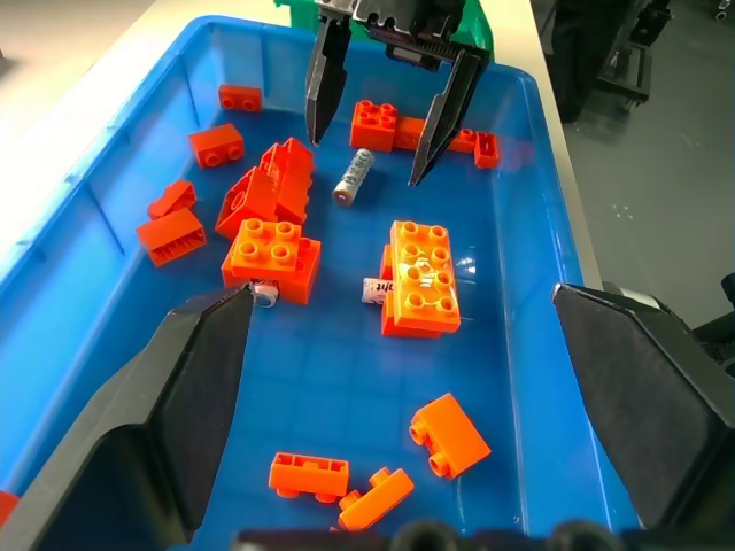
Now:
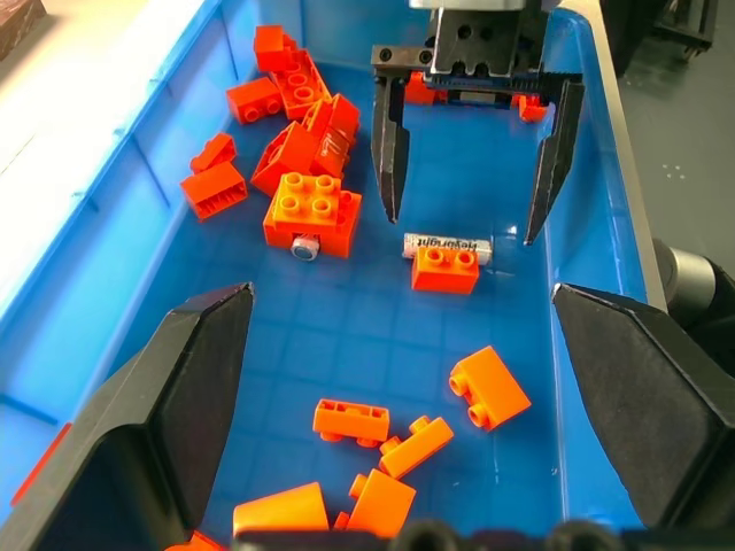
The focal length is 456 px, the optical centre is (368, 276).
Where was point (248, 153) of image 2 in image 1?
[208, 199]
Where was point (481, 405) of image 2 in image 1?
[442, 454]
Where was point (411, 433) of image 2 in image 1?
[371, 486]
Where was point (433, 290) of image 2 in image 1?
[392, 337]
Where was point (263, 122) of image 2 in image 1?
[224, 168]
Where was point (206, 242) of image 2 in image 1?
[161, 290]
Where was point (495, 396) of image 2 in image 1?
[455, 444]
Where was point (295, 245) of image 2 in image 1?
[254, 292]
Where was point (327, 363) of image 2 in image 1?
[286, 414]
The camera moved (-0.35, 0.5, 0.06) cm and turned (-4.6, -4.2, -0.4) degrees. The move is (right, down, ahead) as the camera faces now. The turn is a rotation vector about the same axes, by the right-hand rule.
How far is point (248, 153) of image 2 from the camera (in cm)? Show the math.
In image 1: (208, 199)
Lens distortion: small
Without the rotation = (208, 199) rotated by (4.6, 4.2, 0.4) degrees = (243, 162)
Parallax in y = 162 - 153 = 9 px, too small to triangulate
Estimated depth ~ 27.1 cm
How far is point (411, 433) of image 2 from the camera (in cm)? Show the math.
In image 1: (371, 486)
Lens distortion: small
Without the rotation = (371, 486) rotated by (4.6, 4.2, 0.4) degrees = (403, 444)
Parallax in y = 444 - 433 = 11 px
Pixels from centre = 444 - 276 = 168 px
Depth = (focal length * move down - pixels from centre * move ahead) / parallax = (456 * 0.5 - 168 * 0.06) / 11 = (228 - 10.08) / 11 = 217.92 / 11 = 19.8 cm
